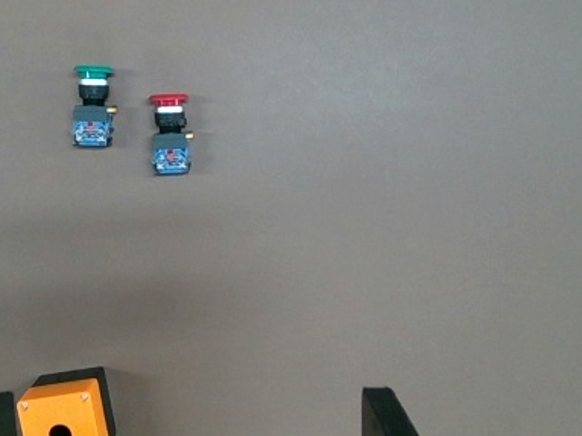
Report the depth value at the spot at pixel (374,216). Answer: Roughly 24.0 inches
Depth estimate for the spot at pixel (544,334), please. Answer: Roughly 25.3 inches
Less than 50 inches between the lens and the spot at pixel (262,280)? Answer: Yep
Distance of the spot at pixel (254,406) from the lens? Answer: Roughly 24.7 inches
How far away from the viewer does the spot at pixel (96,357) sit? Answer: Roughly 23.8 inches
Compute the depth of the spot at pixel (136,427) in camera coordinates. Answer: Roughly 24.4 inches
